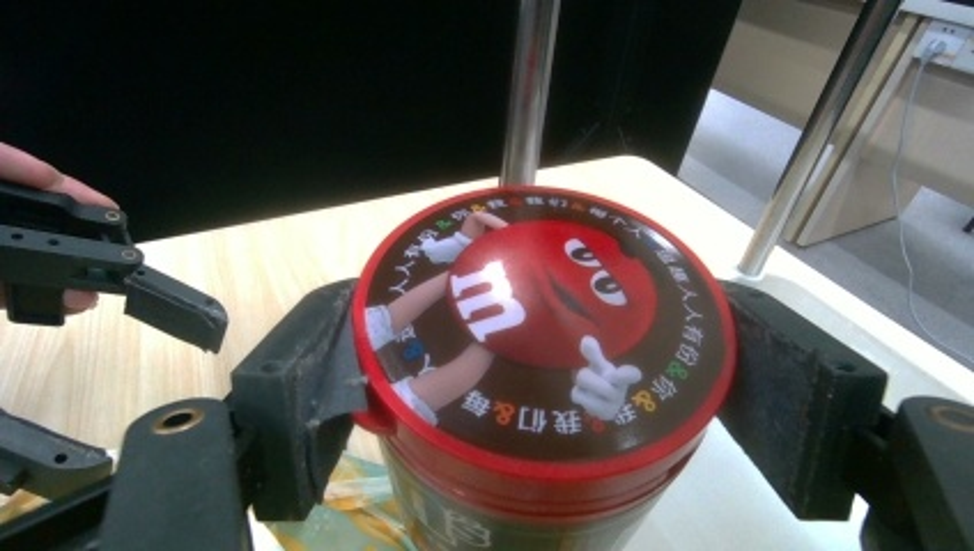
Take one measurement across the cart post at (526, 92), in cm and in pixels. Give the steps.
Actual size ≈ 1.1 cm
Opposite edges: (511, 90), (547, 95)
Apparent size = sqrt((547 - 511)^2 + (95 - 90)^2) = 36 px
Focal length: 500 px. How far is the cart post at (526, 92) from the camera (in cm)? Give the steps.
Distance = focal length * actual size / apparent size = 500 * 1.1 / 36 = 15.3 cm
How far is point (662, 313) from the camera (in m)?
0.081
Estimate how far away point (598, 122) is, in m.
1.337
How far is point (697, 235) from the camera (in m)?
0.435
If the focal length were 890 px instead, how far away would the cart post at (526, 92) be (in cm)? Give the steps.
Distance = focal length * actual size / apparent size = 890 * 1.1 / 36 = 27.2 cm
